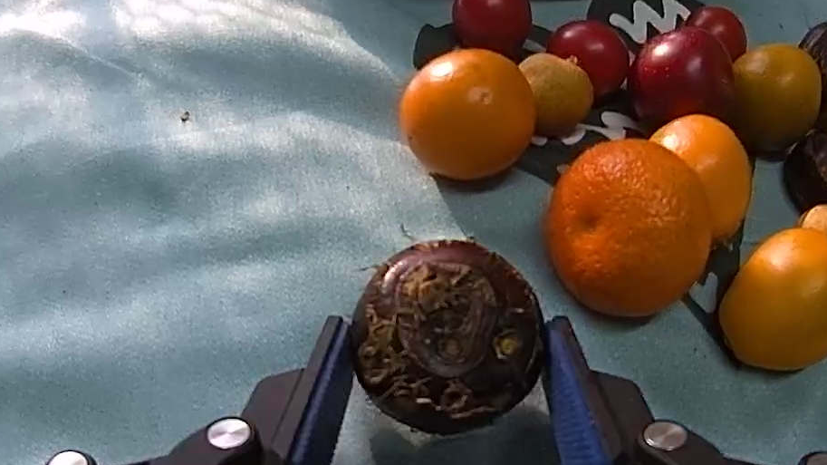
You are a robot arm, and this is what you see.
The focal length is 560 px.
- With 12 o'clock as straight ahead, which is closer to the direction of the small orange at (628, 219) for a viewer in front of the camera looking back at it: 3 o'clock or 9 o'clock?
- 9 o'clock
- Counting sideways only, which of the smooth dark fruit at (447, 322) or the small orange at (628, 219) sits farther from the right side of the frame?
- the smooth dark fruit
